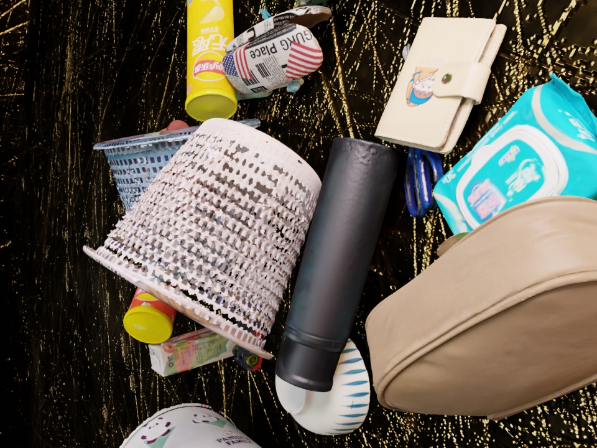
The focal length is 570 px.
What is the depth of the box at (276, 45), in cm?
69.5
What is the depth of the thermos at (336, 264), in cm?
57.6
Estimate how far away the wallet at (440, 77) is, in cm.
49.4
